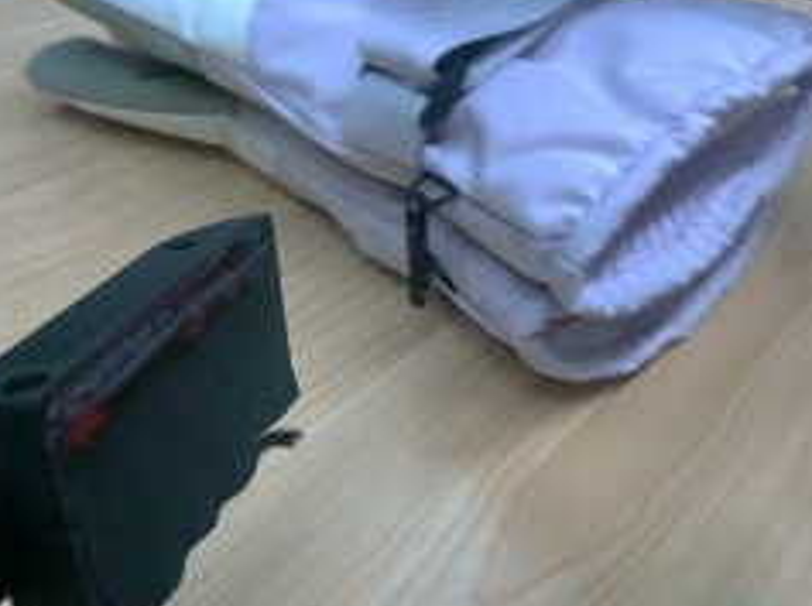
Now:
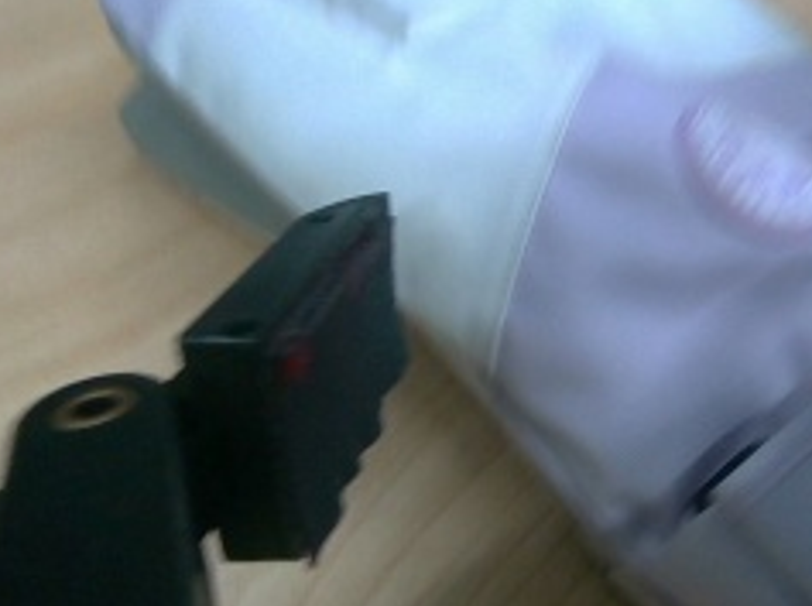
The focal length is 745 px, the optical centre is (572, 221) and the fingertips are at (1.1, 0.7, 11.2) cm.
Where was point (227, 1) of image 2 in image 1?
out of view
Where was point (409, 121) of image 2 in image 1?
out of view
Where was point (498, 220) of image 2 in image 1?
out of view
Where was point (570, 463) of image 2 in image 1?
[292, 101]
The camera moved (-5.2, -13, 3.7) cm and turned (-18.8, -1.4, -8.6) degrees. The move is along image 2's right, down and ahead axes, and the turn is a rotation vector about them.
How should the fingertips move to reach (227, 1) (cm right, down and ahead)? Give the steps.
Match in image 1: out of view, so can't triangulate
Estimated depth ~ 14.0 cm
Right of the camera = (x - centre x) * depth / focal length = (227 - 572) * 14.0 / 745 = -6.5 cm
Down from the camera = (y - centre y) * depth / focal length = (1 - 221) * 14.0 / 745 = -4.1 cm
Offset = (right, down, depth) - fingertips = (-6.5, -4.1, 14.0) - (1.1, 0.7, 11.2) = (-7.6, -4.8, 2.8) cm
Between the fingers? no
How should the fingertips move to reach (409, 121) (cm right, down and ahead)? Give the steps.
Match in image 1: out of view, so can't triangulate
Estimated depth ~ 12.5 cm
Right of the camera = (x - centre x) * depth / focal length = (409 - 572) * 12.5 / 745 = -2.7 cm
Down from the camera = (y - centre y) * depth / focal length = (121 - 221) * 12.5 / 745 = -1.7 cm
Offset = (right, down, depth) - fingertips = (-2.7, -1.7, 12.5) - (1.1, 0.7, 11.2) = (-3.8, -2.4, 1.3) cm
Between the fingers? no
